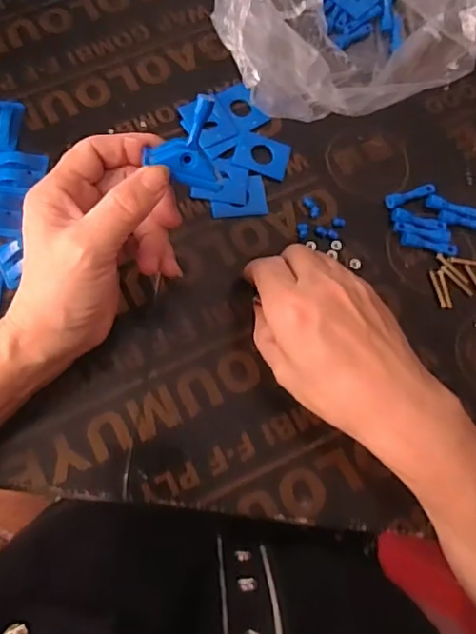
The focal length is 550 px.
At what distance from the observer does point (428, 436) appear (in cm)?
32.3

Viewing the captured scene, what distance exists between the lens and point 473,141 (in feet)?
1.527

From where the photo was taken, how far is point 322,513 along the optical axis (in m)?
0.374

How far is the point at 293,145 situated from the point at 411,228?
0.350ft

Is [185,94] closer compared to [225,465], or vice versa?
[225,465]

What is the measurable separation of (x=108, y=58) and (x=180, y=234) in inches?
6.67

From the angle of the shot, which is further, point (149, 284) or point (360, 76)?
point (360, 76)

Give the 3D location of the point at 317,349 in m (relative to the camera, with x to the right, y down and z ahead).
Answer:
(0.039, 0.015, 0.323)

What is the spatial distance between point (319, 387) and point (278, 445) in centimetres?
7.1

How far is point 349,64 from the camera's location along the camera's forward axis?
461 millimetres

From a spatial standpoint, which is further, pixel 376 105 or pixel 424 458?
pixel 376 105

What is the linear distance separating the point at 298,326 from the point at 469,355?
156 millimetres

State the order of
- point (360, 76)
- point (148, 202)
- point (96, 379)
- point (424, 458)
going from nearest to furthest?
1. point (148, 202)
2. point (424, 458)
3. point (96, 379)
4. point (360, 76)

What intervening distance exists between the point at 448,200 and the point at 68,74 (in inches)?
12.32

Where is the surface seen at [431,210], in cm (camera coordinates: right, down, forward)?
(13.7, -8.4, 44.1)

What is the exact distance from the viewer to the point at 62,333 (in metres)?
0.279

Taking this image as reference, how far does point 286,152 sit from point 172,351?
0.181 m

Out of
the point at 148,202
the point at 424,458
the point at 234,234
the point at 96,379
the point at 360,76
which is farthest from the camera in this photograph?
the point at 360,76

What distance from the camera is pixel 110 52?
427mm

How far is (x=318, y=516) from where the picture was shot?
1.227 feet

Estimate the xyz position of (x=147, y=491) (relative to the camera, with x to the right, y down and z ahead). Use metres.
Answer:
(-0.061, 0.106, 0.356)

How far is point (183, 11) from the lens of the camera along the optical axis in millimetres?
453

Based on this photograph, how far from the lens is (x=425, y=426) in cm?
32.3
